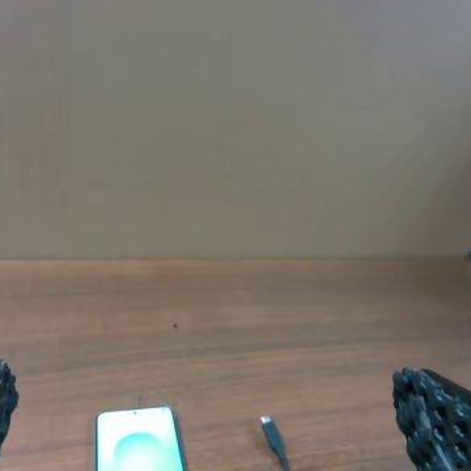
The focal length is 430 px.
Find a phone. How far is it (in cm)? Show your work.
Location: (136, 432)
Opposite edges: (96, 438), (178, 438)
Span in the image = 178 − 96 = 82 px
True span ≈ 6.9 cm
Distance = focal length × true span / span in the image = 430 × 6.9 / 82 = 36.2 cm
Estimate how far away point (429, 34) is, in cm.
62.6
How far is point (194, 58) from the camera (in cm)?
55.6
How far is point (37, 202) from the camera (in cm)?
58.5
